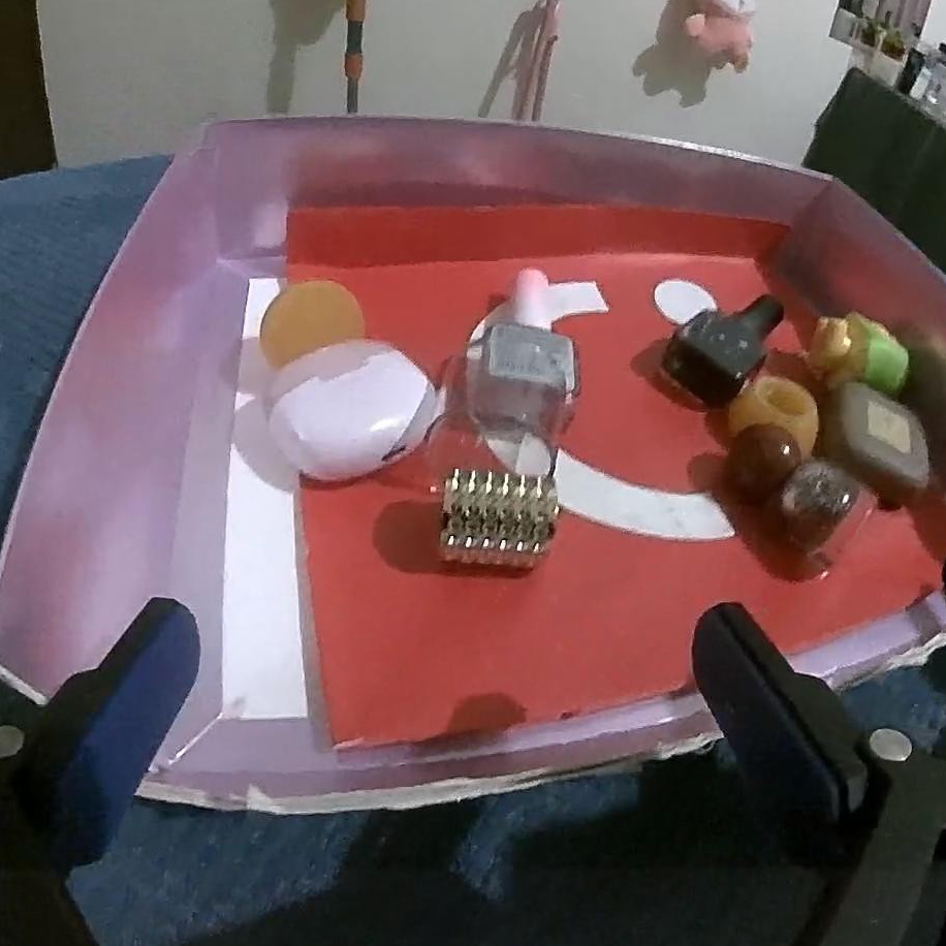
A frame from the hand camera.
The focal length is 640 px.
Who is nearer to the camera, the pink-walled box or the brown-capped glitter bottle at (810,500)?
The pink-walled box
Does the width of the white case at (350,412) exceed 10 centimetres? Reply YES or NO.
NO
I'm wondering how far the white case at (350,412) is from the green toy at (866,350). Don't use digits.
Twenty-one centimetres
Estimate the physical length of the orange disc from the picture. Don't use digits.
Three centimetres
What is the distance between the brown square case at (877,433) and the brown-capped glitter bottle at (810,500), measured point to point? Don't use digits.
Six centimetres
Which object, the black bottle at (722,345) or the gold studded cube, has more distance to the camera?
The black bottle
